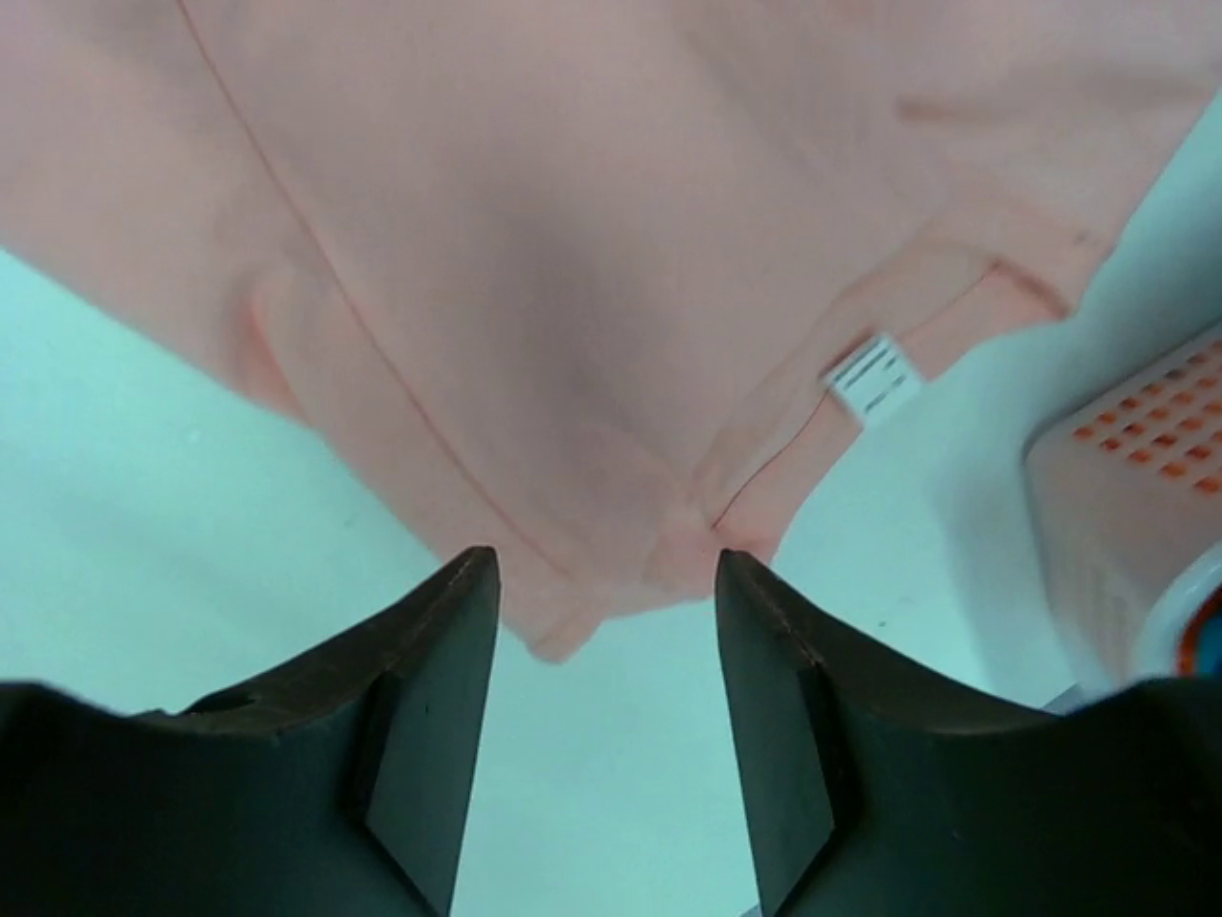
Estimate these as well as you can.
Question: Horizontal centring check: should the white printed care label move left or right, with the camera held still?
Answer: left

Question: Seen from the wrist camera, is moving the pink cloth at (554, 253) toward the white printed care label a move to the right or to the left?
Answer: right

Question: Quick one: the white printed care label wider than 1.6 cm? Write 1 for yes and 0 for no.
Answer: 1

